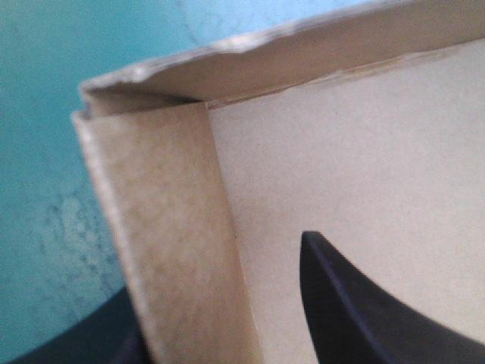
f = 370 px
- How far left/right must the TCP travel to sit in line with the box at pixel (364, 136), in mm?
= 56 to the right
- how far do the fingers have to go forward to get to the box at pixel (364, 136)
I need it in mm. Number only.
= 65
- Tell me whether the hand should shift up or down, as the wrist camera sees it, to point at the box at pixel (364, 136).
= up
